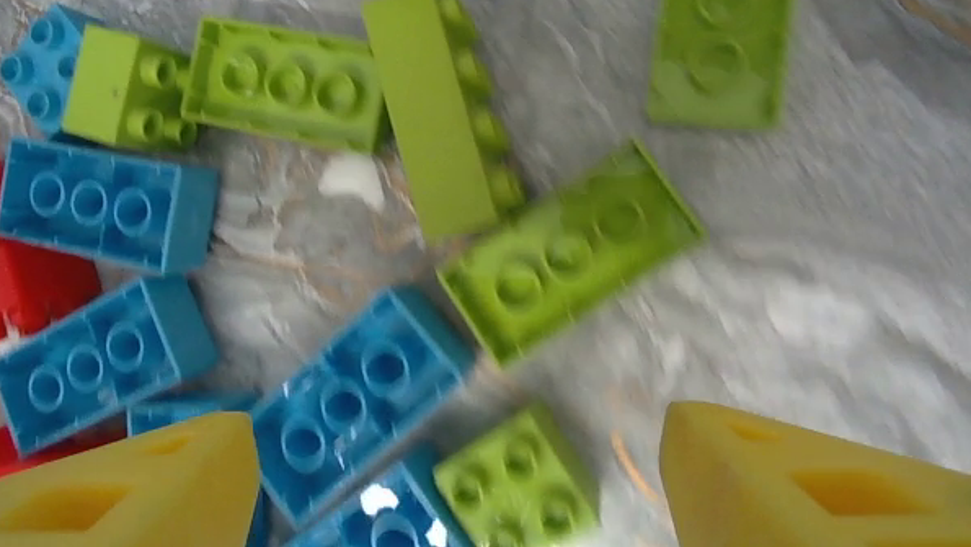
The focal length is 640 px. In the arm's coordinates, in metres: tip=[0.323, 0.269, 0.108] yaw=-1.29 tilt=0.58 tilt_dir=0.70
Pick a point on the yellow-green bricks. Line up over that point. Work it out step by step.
Yellow-green bricks: pixel (563, 252)
Where the gripper would land: (533, 352)
Offset right in the image: about 0.010 m
Offset up in the image: about 0.026 m
Image right, in the arm's axes = (cos(yaw), sin(yaw)) = (cos(-1.29), sin(-1.29)) = (0.277, -0.961)
Image up, in the arm's axes = (-sin(yaw), cos(yaw)) = (0.961, 0.277)
Move = offset right * image right + offset up * image up = 0.010 * (0.277, -0.961) + 0.026 * (0.961, 0.277) = (0.028, -0.002) m
New position = tip + move = (0.323, 0.269) + (0.028, -0.002) = (0.351, 0.267) m
Distance to move = sqrt(0.028^2 + (-0.002)^2) = 0.028 m
Already lined up (within 0.02 m)? 0.028 >= 0.02, so no
